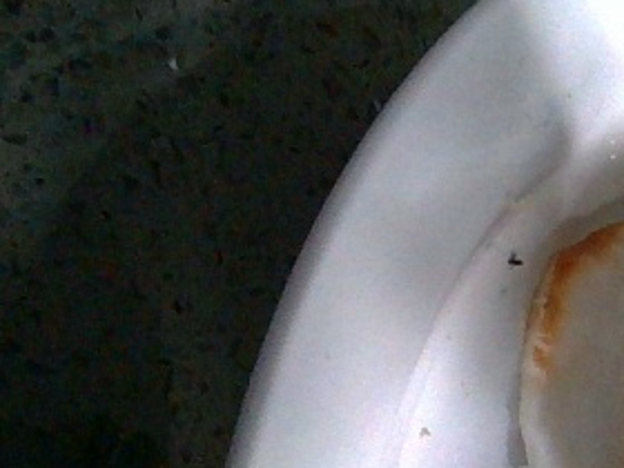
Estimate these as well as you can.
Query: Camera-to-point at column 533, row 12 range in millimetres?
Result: The camera is separated from the point at column 533, row 12 by 103 mm.
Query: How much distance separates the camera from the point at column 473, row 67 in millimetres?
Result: Along the camera's viewing axis, the point at column 473, row 67 is 97 mm out.
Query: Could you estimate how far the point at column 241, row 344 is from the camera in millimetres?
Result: In camera coordinates, the point at column 241, row 344 has a depth of 112 mm.
